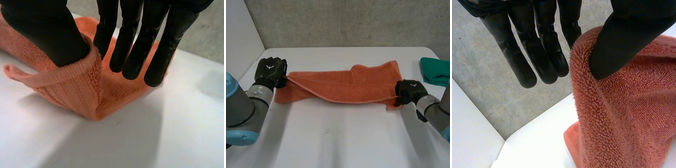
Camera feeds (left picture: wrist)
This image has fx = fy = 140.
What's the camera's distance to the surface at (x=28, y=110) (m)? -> Approximately 0.120 m
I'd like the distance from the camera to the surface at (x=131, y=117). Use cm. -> Approximately 14.5 cm
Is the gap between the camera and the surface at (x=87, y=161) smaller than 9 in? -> Yes
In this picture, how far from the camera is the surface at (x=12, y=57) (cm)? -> Approximately 18.4 cm
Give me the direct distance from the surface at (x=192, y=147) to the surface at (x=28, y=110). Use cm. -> Approximately 15.6 cm
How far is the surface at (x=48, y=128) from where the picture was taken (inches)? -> Approximately 4.4 in
